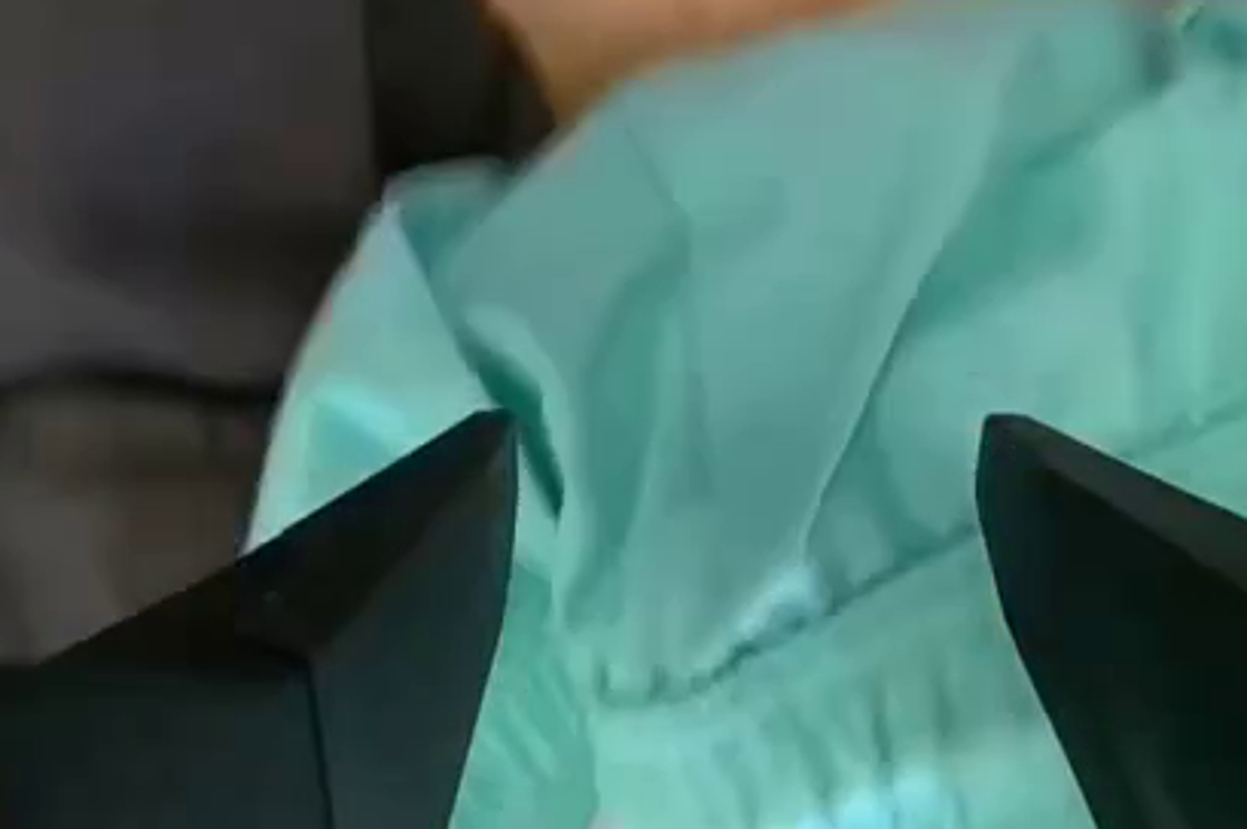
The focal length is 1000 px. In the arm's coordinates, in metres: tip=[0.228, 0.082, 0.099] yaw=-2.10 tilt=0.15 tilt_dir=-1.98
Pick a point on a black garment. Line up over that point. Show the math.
Black garment: at (96, 41)
Where the gripper would land: (709, 343)
Error right in the picture ~ -0.080 m
Error up in the picture ~ 0.041 m
Picture right, in the arm's axes = (cos(yaw), sin(yaw)) = (cos(-2.10), sin(-2.10)) = (-0.505, -0.863)
Picture up, in the arm's axes = (-sin(yaw), cos(yaw)) = (0.863, -0.505)
Move = error right * picture right + error up * picture up = -0.080 * (-0.505, -0.863) + 0.041 * (0.863, -0.505) = (0.076, 0.048) m
New position = tip + move = (0.228, 0.082) + (0.076, 0.048) = (0.304, 0.130) m
Length of the move = sqrt(0.076**2 + 0.048**2) = 0.090 m
Lined up before the move (within 0.02 m)? 0.090 >= 0.02, so no
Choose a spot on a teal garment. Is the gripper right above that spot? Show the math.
Teal garment: at (1211, 227)
Where the gripper would land: (709, 343)
Error right in the picture ~ 0.085 m
Error up in the picture ~ 0.011 m
Picture right, in the arm's axes = (cos(yaw), sin(yaw)) = (cos(-2.10), sin(-2.10)) = (-0.505, -0.863)
Picture up, in the arm's axes = (-sin(yaw), cos(yaw)) = (0.863, -0.505)
Move = error right * picture right + error up * picture up = 0.085 * (-0.505, -0.863) + 0.011 * (0.863, -0.505) = (-0.033, -0.079) m
New position = tip + move = (0.228, 0.082) + (-0.033, -0.079) = (0.195, 0.003) m
Length of the move = sqrt((-0.033)**2 + (-0.079)**2) = 0.086 m
Lined up (within 0.02 m)? 0.086 >= 0.02, so no
